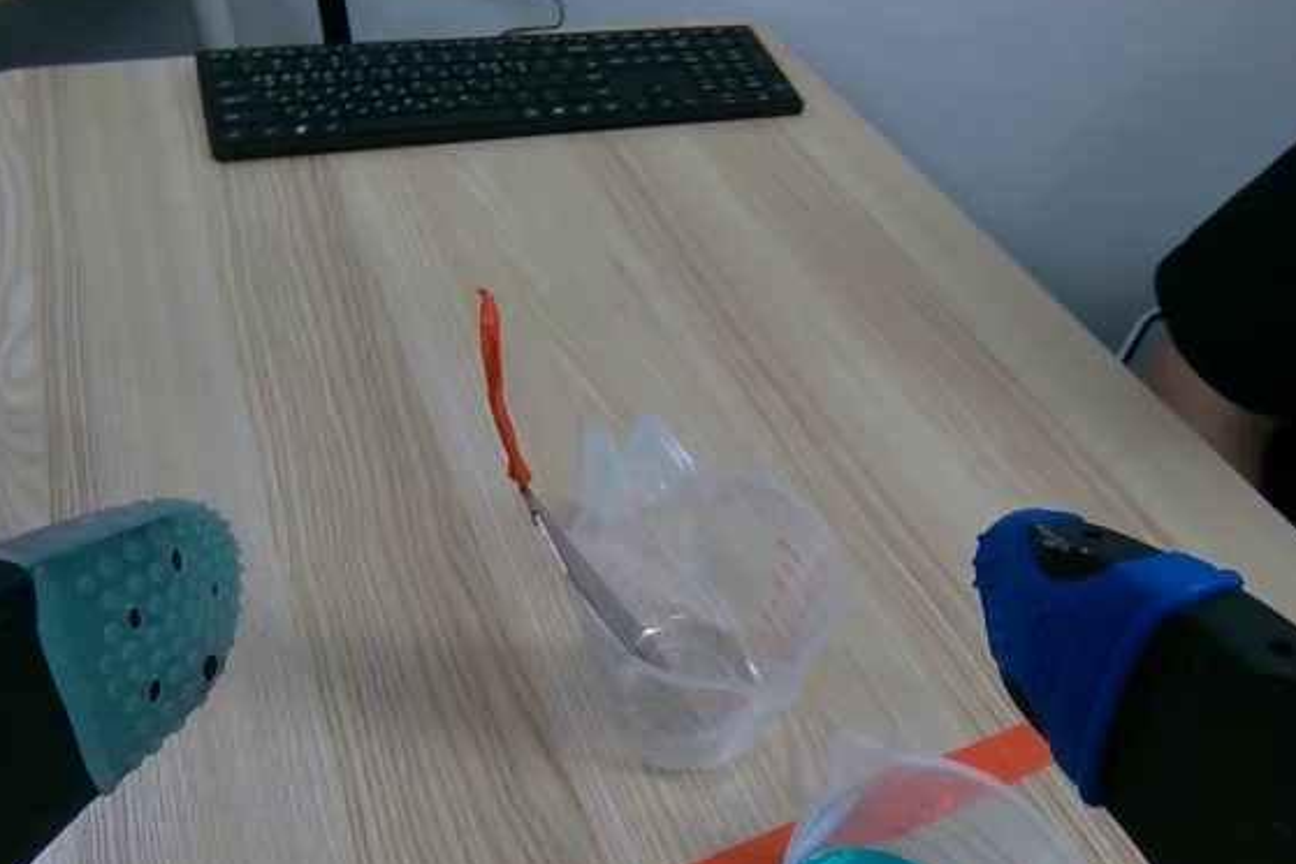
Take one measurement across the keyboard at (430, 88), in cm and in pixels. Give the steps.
Real size ≈ 41.9 cm
Endpoints: (205, 106), (776, 63)
Apparent size = √((776 - 205)² + (106 - 63)²) = 573 px
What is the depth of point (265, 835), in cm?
32.0
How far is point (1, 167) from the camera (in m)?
0.540
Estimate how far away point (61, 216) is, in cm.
51.9
